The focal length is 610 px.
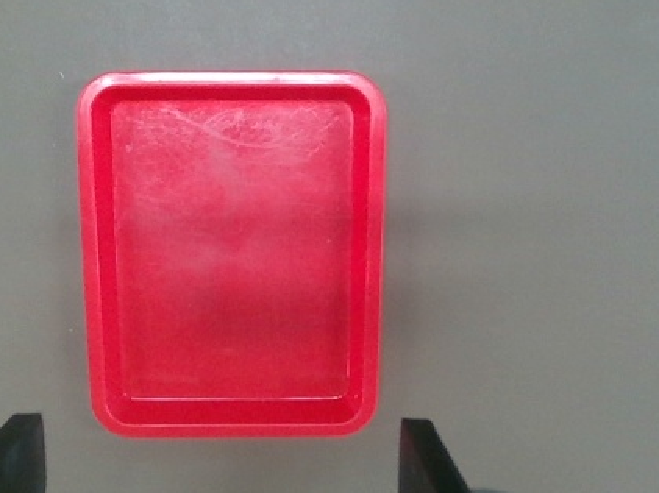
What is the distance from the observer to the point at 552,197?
1.893 ft

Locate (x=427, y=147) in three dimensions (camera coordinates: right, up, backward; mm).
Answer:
(87, 90, -555)

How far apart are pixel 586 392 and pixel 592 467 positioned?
8.1 centimetres

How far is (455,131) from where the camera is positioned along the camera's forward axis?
21.82 inches

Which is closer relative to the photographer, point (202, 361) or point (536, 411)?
point (202, 361)

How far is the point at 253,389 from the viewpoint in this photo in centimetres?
58.9

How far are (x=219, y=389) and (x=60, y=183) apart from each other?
0.809 ft

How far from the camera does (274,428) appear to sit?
573 millimetres

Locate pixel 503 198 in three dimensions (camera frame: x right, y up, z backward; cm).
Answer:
(15.9, 4.5, -57.3)

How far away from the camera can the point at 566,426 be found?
629mm

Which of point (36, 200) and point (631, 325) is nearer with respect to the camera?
point (36, 200)

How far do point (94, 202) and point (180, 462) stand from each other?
27.4cm

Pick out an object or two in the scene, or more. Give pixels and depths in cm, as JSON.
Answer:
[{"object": "tray", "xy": [228, 414], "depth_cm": 57.6}]

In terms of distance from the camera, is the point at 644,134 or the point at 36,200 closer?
the point at 36,200

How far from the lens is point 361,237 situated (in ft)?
1.83

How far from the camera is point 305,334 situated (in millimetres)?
581

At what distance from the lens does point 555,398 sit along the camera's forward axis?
621mm

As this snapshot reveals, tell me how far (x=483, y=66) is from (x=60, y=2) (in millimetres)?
378
